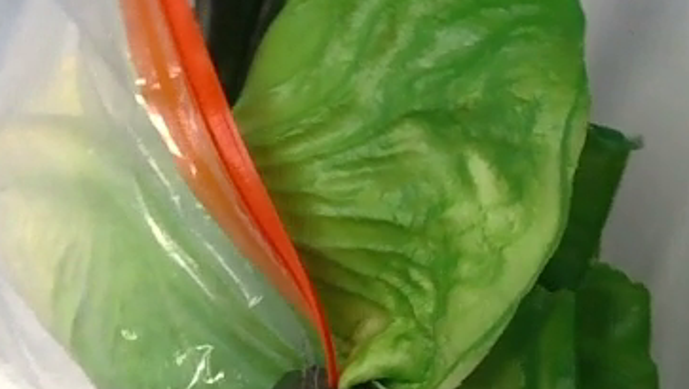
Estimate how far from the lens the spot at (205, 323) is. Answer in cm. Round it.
Looks like 14 cm.
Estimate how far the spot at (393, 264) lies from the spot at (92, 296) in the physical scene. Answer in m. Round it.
Approximately 0.06 m.
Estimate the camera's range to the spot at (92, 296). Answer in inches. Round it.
About 6 in.
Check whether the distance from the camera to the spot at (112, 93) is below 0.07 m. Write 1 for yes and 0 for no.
0
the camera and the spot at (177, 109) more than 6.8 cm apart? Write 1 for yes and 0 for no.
1
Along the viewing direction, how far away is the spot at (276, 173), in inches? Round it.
6 in from the camera.
